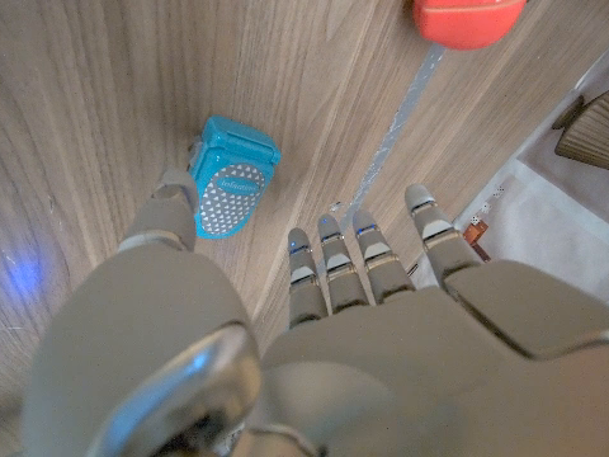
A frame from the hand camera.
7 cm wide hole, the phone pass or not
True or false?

True.

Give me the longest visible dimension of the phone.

It measures roughly 8.0 cm.

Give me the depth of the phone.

Estimated at 18.8 cm.

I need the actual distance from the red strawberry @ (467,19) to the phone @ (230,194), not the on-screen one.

About 16.7 cm.

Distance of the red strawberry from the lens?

15.8 cm.

